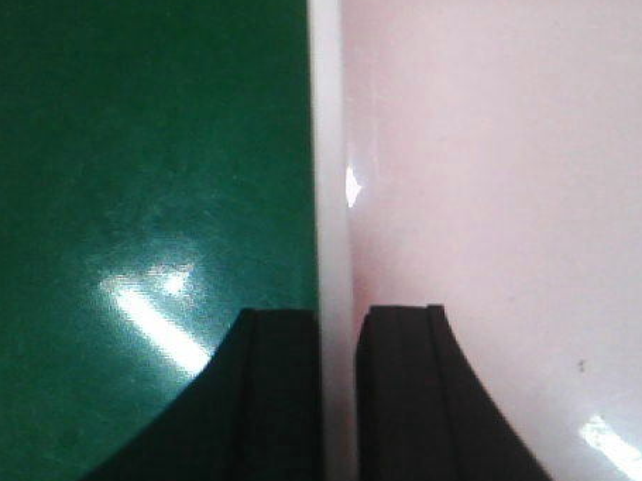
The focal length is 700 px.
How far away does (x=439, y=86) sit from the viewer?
0.202 metres

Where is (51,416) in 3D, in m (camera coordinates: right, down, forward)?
(-0.118, 0.077, 0.320)

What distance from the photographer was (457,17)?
202 mm

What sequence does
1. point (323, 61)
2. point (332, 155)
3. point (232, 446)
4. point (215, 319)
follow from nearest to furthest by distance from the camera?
1. point (232, 446)
2. point (323, 61)
3. point (332, 155)
4. point (215, 319)

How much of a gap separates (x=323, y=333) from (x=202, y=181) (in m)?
0.252

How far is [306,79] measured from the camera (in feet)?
1.170

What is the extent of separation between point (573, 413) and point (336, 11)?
133 millimetres

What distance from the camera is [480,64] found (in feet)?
0.665

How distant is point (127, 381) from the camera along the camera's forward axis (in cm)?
32.3

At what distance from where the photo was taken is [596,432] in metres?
0.207

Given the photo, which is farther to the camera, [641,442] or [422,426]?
[641,442]

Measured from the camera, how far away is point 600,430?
0.207 metres

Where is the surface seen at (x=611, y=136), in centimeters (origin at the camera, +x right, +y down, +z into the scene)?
(8.7, -3.1, 20.4)

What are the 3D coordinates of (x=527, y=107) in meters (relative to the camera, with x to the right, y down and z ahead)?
(0.061, -0.039, 0.203)

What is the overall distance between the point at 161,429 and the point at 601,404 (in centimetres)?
16.2

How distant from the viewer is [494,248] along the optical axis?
20.3 cm

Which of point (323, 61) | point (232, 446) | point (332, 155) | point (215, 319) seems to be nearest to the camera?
point (232, 446)

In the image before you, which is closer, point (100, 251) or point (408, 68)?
point (408, 68)

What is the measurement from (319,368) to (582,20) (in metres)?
0.158

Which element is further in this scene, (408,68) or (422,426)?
(408,68)

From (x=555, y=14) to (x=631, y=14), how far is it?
0.076 feet

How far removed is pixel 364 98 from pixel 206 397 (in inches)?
5.37

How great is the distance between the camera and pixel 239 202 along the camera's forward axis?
342 millimetres
